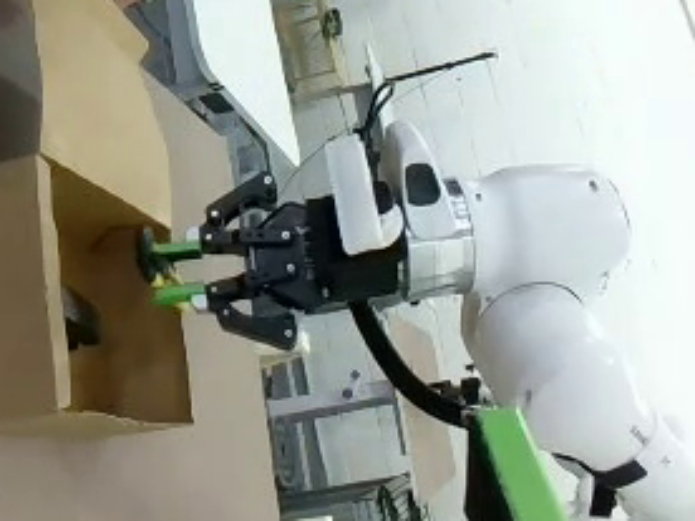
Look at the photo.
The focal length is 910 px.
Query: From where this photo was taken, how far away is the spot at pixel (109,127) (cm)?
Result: 72.5 centimetres or so.
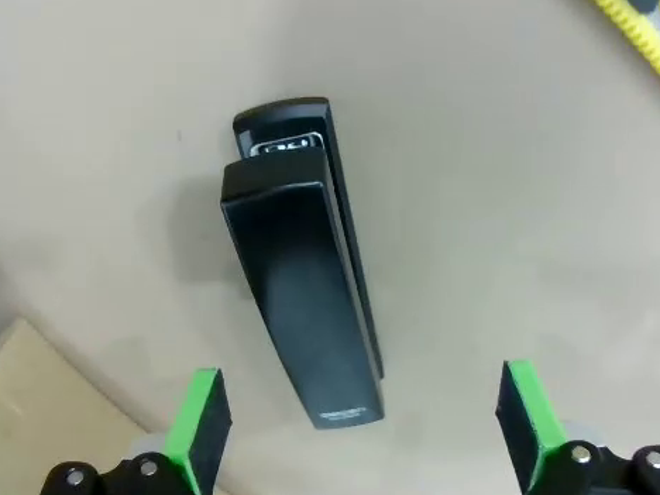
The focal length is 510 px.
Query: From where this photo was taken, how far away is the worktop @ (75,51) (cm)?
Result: 15.3 centimetres or so.
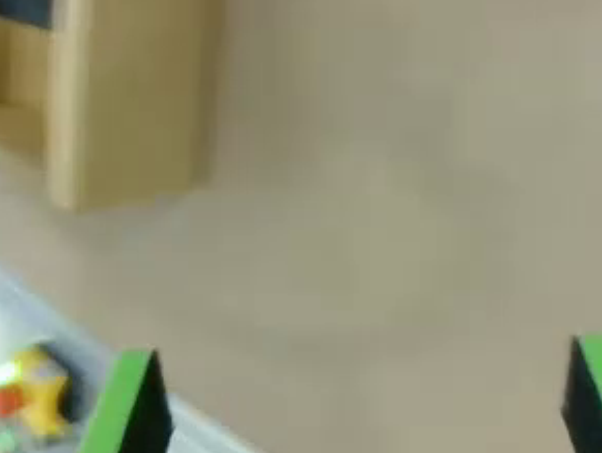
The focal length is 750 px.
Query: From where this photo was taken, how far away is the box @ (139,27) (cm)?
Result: 36.4 centimetres or so.
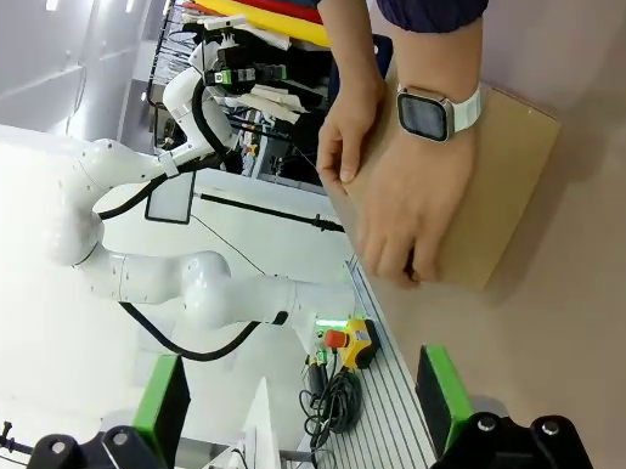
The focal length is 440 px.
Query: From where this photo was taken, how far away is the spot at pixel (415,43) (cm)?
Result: 28.7 centimetres or so.
